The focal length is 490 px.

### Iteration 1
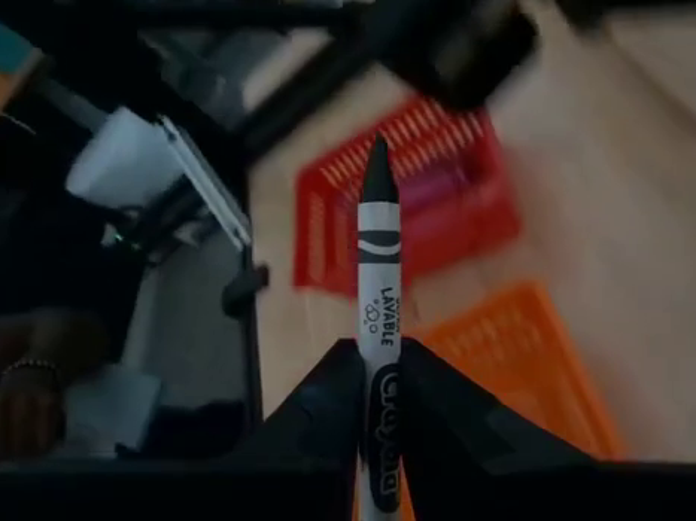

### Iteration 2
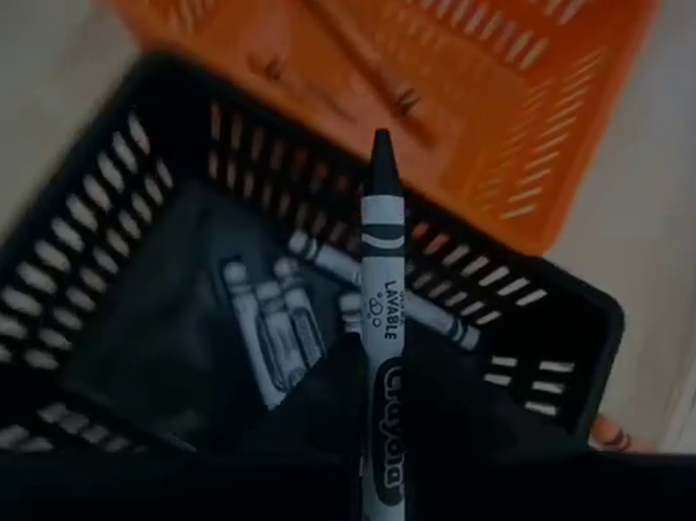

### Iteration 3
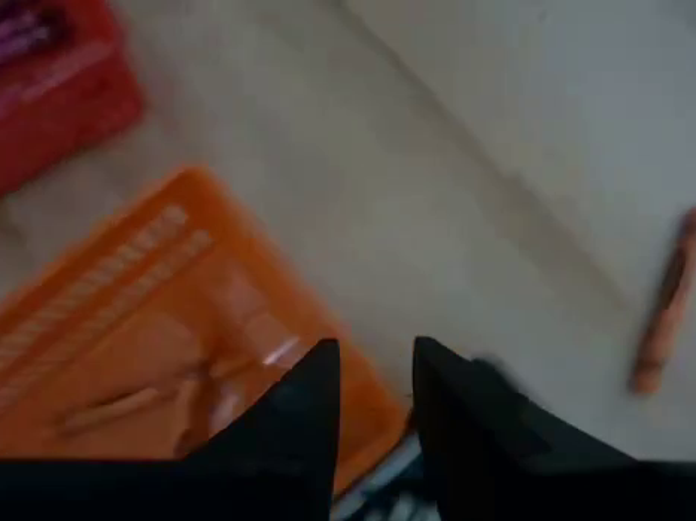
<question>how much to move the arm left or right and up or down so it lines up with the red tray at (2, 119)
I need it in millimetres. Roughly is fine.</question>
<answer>132 mm left, 45 mm up</answer>
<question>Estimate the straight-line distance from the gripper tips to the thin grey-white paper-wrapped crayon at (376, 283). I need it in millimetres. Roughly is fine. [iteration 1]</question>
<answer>25 mm</answer>
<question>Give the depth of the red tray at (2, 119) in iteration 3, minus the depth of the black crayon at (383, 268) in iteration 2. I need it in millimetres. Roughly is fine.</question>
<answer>85 mm</answer>
